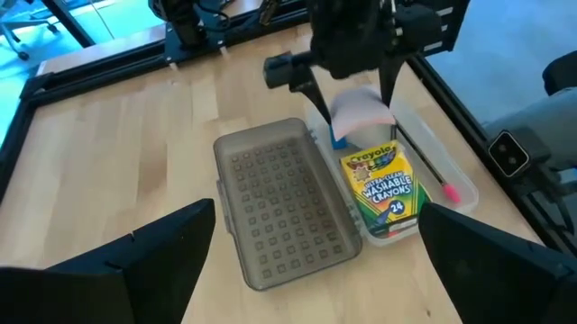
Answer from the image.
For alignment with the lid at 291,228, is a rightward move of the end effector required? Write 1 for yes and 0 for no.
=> 0
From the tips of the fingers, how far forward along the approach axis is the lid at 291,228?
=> 21.3 cm.
